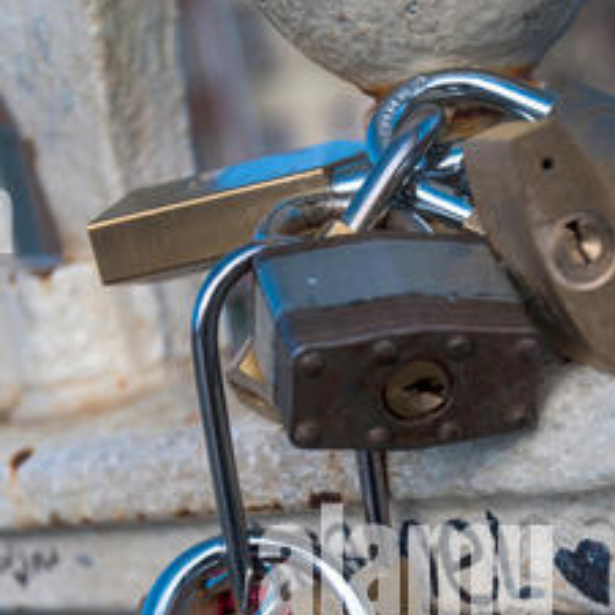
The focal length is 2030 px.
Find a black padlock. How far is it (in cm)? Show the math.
Location: (395, 341)
Opposite edges: (257, 319), (542, 366)
Apparent size = √((542 − 257)² + (366 − 319)²) = 289 px
True size ≈ 3.7 cm
Distance = focal length × true size / apparent size = 2030 × 3.7 / 289 = 26.0 cm
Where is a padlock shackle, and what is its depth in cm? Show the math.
Location: (221, 414)
Opposite edges: (221, 259), (240, 613)
Apparent size = √((240 − 221)² + (613 − 259)²) = 355 px
True size ≈ 4.8 cm
Distance = focal length × true size / apparent size = 2030 × 4.8 / 355 = 27.4 cm
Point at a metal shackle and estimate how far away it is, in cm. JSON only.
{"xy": [191, 578], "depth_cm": 29.1}
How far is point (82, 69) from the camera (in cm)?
37.9
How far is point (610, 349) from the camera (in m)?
0.270
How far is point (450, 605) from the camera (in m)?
0.314
